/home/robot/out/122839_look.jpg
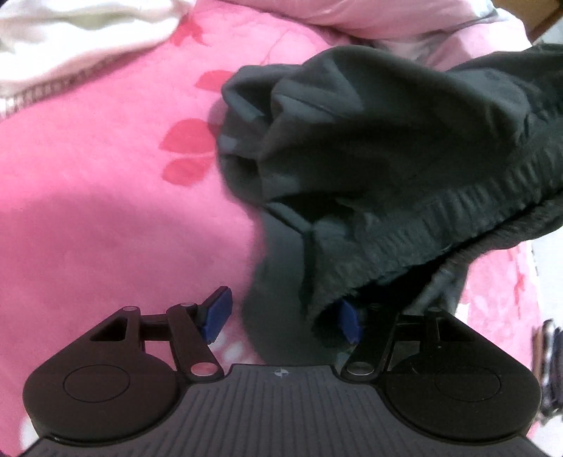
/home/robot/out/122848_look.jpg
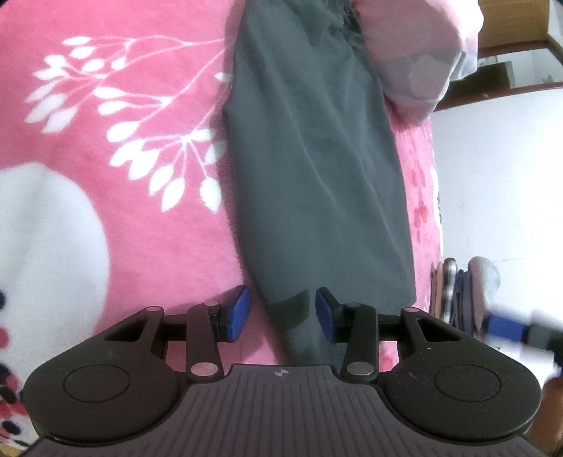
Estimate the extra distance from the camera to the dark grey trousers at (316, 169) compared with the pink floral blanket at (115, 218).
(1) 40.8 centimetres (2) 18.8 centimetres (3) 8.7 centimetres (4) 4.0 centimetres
(3)
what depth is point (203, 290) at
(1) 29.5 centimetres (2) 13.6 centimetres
(2)
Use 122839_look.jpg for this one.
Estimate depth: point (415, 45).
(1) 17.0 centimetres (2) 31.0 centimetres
(2)
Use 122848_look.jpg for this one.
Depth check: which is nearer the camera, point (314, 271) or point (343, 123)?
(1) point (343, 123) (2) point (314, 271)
(2)
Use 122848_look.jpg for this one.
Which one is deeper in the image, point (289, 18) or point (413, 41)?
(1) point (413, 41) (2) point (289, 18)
(1)
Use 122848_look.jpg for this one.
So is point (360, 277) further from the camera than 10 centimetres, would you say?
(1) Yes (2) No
(1)
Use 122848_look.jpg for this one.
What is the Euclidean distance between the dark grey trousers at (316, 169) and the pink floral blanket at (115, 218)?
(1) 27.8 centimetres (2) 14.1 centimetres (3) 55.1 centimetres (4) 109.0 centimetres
(2)
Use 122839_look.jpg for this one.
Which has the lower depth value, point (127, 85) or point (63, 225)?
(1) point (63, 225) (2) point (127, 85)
(1)
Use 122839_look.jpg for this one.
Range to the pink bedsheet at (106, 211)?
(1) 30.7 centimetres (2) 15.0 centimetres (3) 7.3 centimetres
(2)
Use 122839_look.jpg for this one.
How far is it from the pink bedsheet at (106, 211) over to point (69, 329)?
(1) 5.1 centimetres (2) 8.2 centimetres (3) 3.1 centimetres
(2)
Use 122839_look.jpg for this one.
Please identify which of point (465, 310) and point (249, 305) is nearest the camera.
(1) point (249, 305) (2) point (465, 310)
(1)
